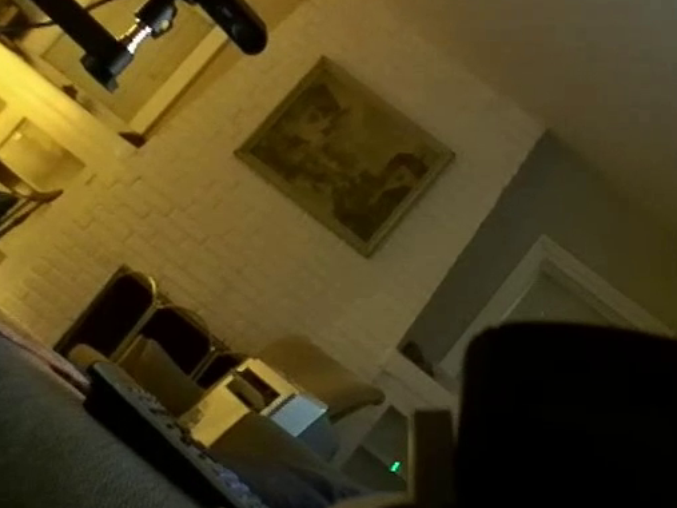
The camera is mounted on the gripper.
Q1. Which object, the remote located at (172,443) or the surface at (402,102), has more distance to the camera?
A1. surface at (402,102)

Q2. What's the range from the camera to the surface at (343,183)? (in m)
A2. 4.04

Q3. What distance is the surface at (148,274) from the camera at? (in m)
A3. 4.07

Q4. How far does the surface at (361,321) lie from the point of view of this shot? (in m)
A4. 3.94

